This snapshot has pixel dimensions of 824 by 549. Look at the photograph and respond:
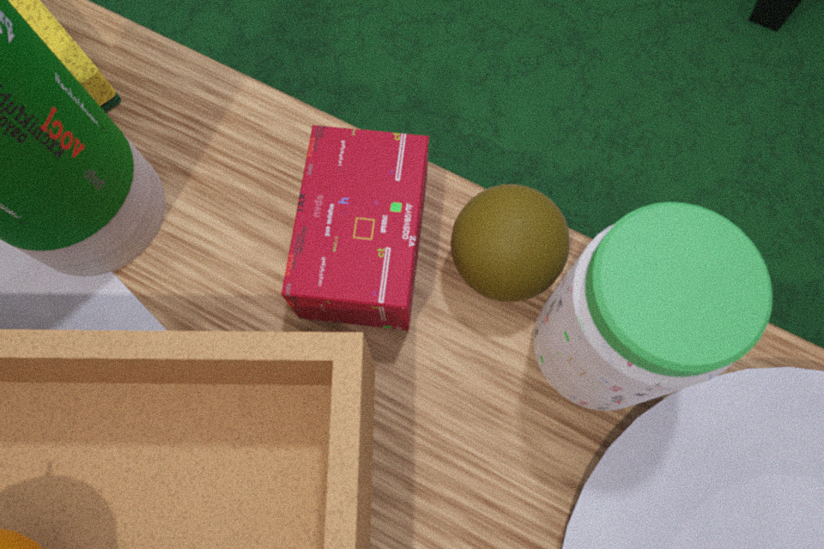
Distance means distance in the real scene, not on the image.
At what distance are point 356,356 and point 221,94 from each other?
20.3cm

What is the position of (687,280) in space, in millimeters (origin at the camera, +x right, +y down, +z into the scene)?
(93, 2, 214)

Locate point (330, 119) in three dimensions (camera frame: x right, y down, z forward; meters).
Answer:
(-0.046, -0.088, 0.360)

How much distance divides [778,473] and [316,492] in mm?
217

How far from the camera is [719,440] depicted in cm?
29.4

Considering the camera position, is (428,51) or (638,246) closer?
(638,246)

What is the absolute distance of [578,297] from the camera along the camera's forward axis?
0.761ft

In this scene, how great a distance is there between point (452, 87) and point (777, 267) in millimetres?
691

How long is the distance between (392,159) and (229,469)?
166mm

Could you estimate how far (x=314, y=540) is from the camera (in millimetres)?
290

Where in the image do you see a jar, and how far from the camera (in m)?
(653, 308), 0.211 m

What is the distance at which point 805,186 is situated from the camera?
1.19 meters

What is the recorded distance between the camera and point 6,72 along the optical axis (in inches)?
8.37

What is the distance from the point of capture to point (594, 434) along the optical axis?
12.05 inches

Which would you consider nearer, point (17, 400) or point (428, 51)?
point (17, 400)

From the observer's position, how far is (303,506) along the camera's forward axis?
295mm

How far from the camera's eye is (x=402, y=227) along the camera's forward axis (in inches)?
11.38

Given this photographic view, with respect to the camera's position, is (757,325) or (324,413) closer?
(757,325)

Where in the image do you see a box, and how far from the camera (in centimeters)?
(358, 227), 28.9 centimeters
